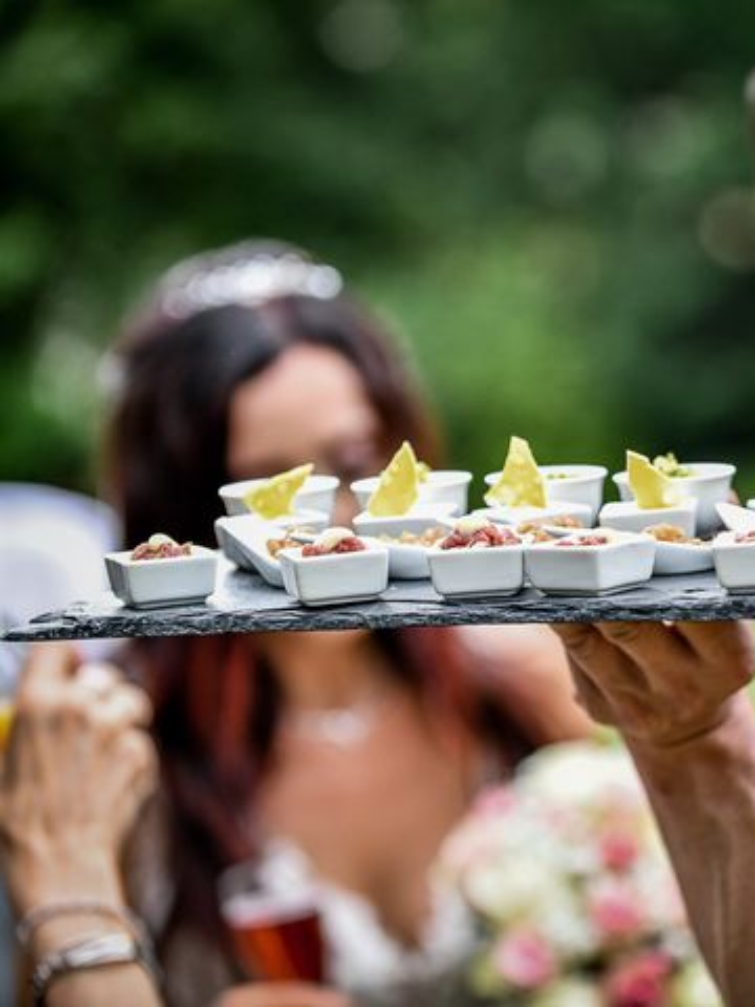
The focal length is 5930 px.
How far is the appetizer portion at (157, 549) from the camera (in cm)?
332.9
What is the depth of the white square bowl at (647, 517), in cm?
335.2
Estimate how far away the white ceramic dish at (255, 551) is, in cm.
340.5
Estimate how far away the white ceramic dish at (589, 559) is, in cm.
326.9
